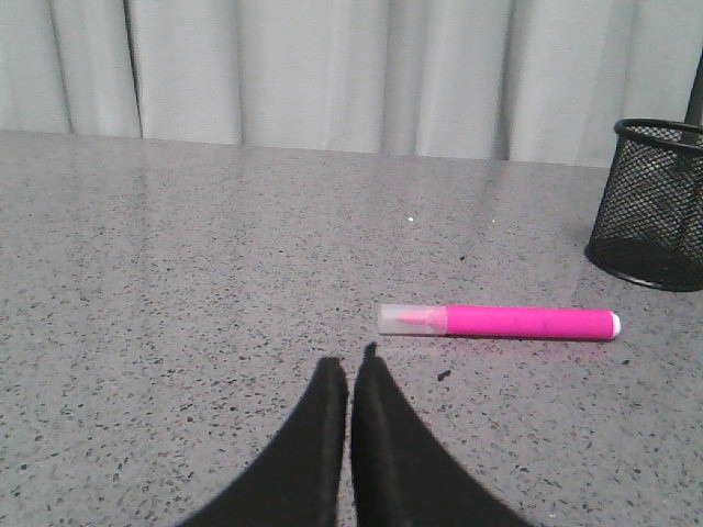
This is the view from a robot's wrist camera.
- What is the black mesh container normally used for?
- It is normally used for holding pens and other small desk items.
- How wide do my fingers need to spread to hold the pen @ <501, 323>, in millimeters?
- Around 16 mm.
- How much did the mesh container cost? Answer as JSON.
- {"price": null, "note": "can't tell from the photo"}
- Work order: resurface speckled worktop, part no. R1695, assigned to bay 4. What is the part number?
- The part number is R1695.
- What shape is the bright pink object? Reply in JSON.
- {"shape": "long cylinder"}
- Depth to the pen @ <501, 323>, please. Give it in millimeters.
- Around 287 mm.
